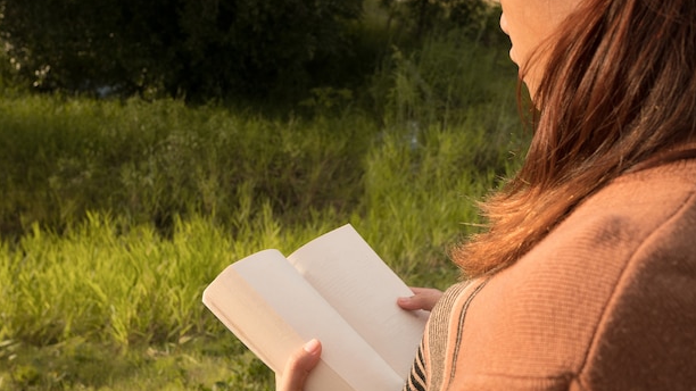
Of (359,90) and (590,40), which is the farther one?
(359,90)

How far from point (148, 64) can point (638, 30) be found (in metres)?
9.09

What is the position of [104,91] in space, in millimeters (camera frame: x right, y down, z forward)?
(-2884, -1230, 10240)

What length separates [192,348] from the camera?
11.8 feet

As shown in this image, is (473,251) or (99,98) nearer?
(473,251)

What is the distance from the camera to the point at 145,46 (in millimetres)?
9583

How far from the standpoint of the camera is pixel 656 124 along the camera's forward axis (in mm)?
804

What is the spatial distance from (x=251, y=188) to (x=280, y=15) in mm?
3144

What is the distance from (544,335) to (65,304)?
3.58 m

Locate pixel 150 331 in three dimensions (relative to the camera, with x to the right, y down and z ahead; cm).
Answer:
(-85, 59, 374)

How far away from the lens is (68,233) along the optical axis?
5658 millimetres

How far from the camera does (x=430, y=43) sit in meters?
9.88

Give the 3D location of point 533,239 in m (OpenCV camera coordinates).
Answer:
(0.18, 0.04, 0.85)

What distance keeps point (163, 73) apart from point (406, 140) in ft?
11.8

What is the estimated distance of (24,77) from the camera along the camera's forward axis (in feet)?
33.5

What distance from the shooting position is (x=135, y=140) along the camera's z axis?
7675mm

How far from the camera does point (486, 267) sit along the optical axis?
952 mm

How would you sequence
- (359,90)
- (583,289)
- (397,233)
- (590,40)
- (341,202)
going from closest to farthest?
(583,289) < (590,40) < (397,233) < (341,202) < (359,90)

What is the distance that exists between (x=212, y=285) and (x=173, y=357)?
231cm

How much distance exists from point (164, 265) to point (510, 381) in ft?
11.5

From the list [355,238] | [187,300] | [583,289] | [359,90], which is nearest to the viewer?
[583,289]

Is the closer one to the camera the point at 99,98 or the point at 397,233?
the point at 397,233

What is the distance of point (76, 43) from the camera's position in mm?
9662
